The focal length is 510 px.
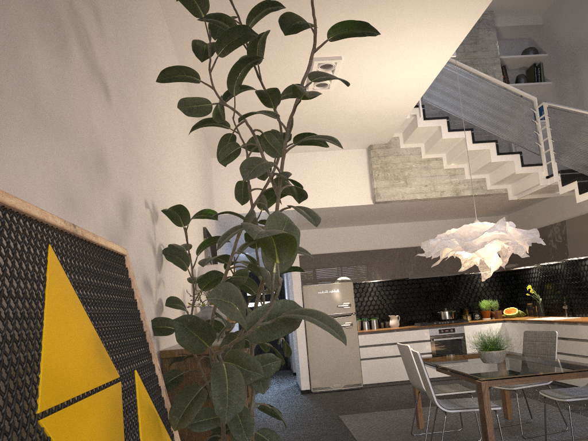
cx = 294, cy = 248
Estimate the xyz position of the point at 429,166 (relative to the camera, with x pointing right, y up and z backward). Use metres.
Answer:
(1.92, 1.15, -7.17)

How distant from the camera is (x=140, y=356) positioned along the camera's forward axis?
170 cm

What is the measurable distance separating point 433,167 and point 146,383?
6243 mm

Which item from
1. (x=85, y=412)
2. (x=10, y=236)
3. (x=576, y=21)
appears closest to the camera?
(x=10, y=236)

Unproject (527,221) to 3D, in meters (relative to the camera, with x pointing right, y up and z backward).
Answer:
(3.96, 0.45, -8.60)

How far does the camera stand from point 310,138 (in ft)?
5.86

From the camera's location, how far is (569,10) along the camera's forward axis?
279 inches

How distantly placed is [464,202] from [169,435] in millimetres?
6792

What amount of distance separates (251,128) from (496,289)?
26.7 ft

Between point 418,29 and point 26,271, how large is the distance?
13.2 ft

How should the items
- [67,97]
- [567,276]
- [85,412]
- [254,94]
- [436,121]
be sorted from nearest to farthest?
[85,412] → [67,97] → [254,94] → [436,121] → [567,276]

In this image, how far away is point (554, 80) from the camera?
7.55 metres

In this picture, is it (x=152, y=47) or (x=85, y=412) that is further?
(x=152, y=47)

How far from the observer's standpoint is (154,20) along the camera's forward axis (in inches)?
130

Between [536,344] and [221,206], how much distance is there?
4.27 meters

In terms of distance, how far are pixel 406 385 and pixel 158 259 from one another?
6.15 metres

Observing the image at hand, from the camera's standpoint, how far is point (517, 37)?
8087 millimetres

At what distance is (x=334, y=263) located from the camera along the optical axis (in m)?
8.65

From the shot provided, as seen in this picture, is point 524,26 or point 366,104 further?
point 524,26

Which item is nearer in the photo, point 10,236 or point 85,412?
point 10,236

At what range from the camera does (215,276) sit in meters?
2.78

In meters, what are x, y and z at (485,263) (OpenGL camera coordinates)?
(1.82, -0.15, -4.84)

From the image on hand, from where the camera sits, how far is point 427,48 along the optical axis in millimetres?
4563
